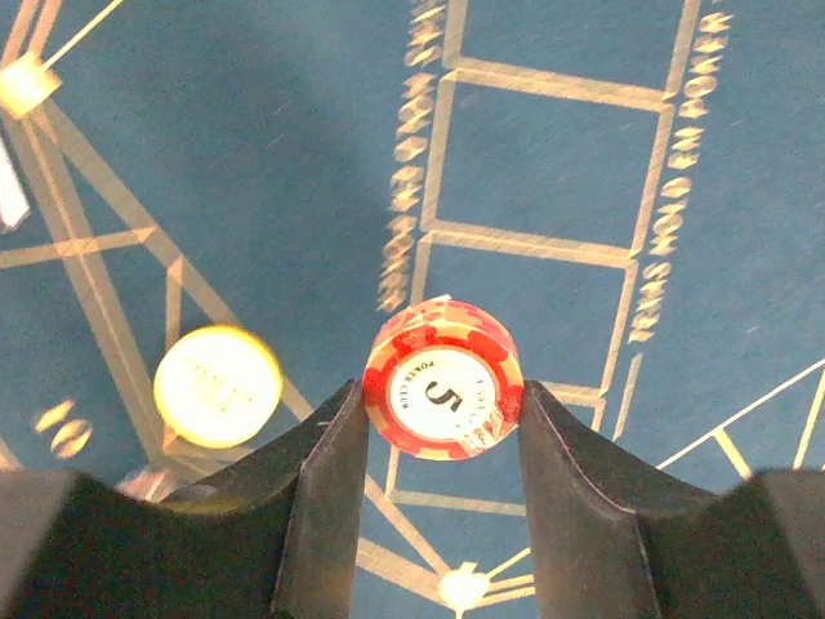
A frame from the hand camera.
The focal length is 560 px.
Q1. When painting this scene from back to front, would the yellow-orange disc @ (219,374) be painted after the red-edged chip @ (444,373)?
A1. no

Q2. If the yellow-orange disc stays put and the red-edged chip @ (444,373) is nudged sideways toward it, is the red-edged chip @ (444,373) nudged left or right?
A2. left

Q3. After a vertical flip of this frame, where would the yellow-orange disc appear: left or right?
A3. left

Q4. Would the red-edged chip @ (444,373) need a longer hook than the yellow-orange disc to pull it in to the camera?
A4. no

